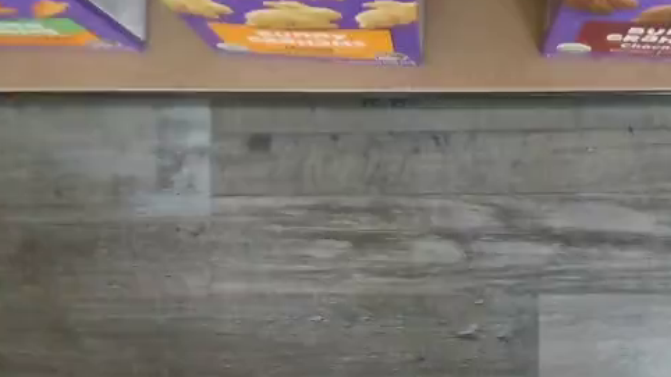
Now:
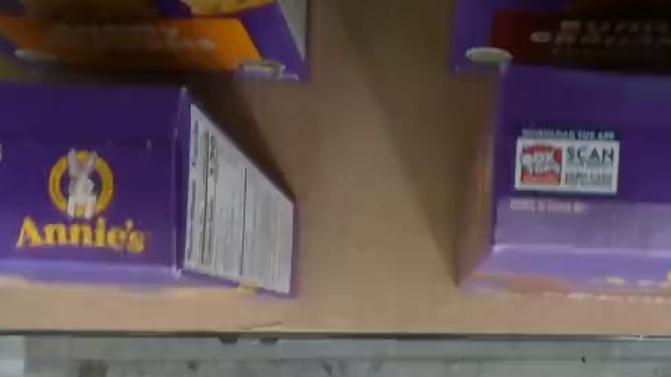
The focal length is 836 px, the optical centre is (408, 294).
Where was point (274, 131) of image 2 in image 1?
out of view
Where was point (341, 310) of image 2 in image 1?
[455, 73]
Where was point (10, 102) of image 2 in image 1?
out of view
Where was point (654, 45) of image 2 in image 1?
out of view
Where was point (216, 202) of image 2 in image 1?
out of view
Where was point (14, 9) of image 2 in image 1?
out of view
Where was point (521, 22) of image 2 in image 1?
out of view
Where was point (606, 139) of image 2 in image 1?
out of view
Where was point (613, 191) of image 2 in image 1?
out of view
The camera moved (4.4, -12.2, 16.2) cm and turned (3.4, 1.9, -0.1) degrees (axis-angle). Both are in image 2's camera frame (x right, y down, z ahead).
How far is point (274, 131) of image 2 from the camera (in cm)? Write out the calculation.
Match in image 1: out of view, so can't triangulate
Estimated depth ≈ 40.7 cm
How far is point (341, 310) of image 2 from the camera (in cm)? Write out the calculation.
Match in image 1: (455, 73)
Lens distortion: small
Corrected for the turn = (455, 73) rotated by (-3.4, -1.9, 0.1) degrees = (427, 126)
Shift in y = 126 − 310 = -184 px
Pixels from centre = 126 − 294 = -168 px
Depth = (focal length × move down − pixels from centre × move ahead) / shift = (836 × (-12.2) − (-168) × 16.2) / (-184) = (-10199.2 − (-2721.6)) / (-184) = -7477.6 / (-184) = 40.6 cm
